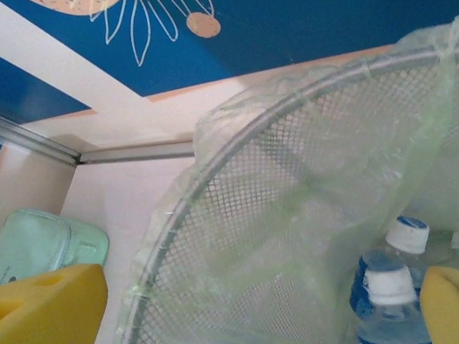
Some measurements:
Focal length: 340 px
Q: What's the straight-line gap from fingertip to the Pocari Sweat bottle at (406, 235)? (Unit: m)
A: That's about 0.22 metres.
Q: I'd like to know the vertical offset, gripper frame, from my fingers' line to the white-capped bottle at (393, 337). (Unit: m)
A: A correction of 0.13 metres down.
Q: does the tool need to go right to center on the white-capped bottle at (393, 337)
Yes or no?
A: Yes
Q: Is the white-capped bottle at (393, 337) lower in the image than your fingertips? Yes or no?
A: Yes.
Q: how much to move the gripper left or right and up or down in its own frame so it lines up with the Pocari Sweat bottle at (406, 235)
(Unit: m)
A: Shift 0.12 metres right and 0.11 metres down.
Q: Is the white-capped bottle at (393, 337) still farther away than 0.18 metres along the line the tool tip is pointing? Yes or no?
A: No
